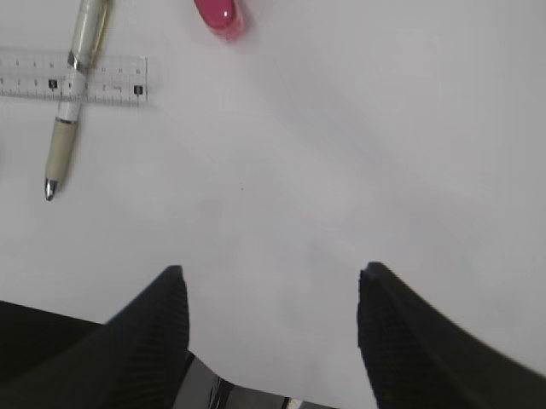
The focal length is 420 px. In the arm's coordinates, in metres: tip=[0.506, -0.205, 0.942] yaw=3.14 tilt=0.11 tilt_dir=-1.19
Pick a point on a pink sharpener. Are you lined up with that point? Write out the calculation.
Pink sharpener: at (220, 15)
Where the gripper would land: (276, 152)
Offset right in the image ≈ -0.027 m
Offset up in the image ≈ 0.077 m
Image right, in the arm's axes = (cos(yaw), sin(yaw)) = (cos(3.14), sin(3.14)) = (-1.000, 0.002)
Image up, in the arm's axes = (-sin(yaw), cos(yaw)) = (-0.002, -1.000)
Move = offset right * image right + offset up * image up = -0.027 * (-1.000, 0.002) + 0.077 * (-0.002, -1.000) = (0.027, -0.077) m
Goal = tip + move = (0.506, -0.205) + (0.027, -0.077) = (0.533, -0.282) m
Distance to move = sqrt(0.027^2 + (-0.077)^2) = 0.082 m
Lined up (within 0.02 m)? 0.082 >= 0.02, so no
